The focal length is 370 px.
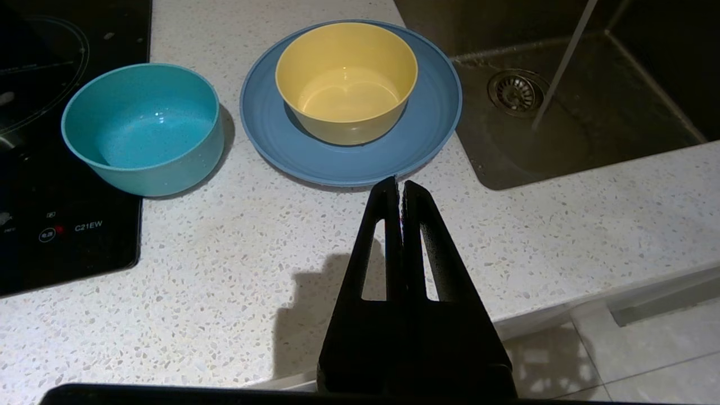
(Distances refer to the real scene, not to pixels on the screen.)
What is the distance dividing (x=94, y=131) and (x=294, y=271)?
8.47 inches

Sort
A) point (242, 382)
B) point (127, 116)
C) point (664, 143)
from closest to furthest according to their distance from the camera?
1. point (242, 382)
2. point (127, 116)
3. point (664, 143)

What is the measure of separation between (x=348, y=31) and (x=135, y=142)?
0.744 feet

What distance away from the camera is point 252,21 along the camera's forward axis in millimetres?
441

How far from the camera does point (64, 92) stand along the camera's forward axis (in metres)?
0.37

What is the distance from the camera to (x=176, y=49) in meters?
0.42

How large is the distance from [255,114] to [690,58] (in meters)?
0.68

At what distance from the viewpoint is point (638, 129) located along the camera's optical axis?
60.2 cm

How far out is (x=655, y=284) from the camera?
300 mm

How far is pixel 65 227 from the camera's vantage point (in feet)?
0.99

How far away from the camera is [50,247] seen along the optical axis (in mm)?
294

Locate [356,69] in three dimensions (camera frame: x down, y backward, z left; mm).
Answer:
(-143, -376, 9)

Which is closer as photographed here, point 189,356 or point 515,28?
point 189,356

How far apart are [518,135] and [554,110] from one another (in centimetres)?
8.8

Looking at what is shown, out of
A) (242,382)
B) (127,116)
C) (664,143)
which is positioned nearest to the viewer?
(242,382)

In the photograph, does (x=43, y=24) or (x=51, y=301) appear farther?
(x=43, y=24)

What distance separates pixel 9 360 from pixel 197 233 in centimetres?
15.0

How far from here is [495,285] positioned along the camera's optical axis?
28.5cm

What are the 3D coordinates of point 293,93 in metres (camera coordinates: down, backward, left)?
(-0.113, -0.359, 0.071)

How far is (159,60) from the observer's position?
16.05 inches

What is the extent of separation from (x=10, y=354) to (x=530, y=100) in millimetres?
722

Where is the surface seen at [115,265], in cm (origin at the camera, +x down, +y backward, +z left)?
(4.5, -28.8, 19.8)

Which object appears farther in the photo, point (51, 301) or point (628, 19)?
point (628, 19)
